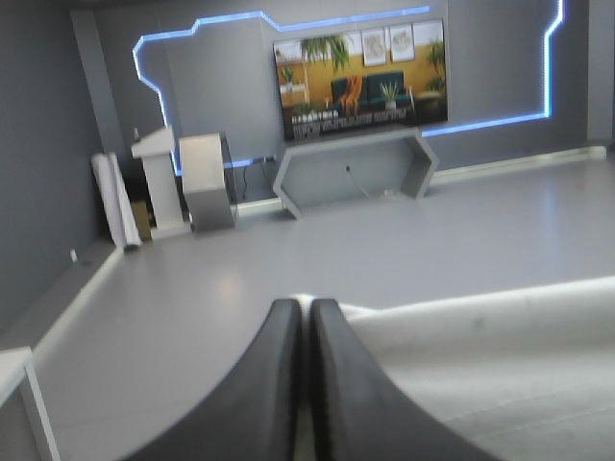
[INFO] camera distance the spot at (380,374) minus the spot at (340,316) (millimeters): -21
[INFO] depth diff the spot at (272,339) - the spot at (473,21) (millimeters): -4605
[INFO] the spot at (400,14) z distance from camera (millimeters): 4713
